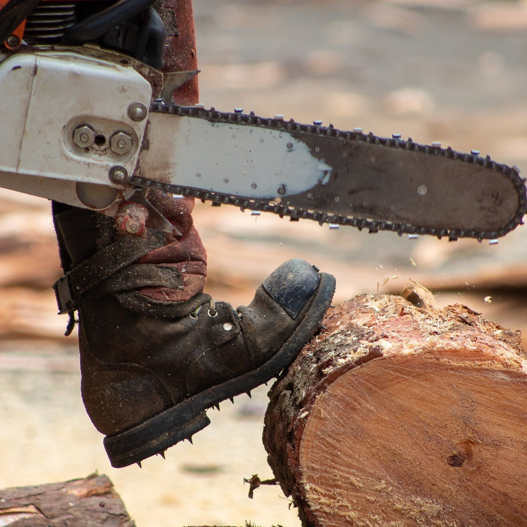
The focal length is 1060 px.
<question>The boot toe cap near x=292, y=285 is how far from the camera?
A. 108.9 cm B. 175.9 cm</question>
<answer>A</answer>
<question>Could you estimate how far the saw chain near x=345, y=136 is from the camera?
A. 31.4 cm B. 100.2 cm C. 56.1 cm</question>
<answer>B</answer>
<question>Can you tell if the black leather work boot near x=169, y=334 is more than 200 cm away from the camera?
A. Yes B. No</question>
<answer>B</answer>
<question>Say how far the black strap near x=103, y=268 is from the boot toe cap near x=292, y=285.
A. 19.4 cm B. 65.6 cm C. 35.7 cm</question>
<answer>A</answer>
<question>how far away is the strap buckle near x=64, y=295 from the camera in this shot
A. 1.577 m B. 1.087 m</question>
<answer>B</answer>
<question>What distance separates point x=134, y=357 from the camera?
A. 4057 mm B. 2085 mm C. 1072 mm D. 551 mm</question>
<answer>C</answer>
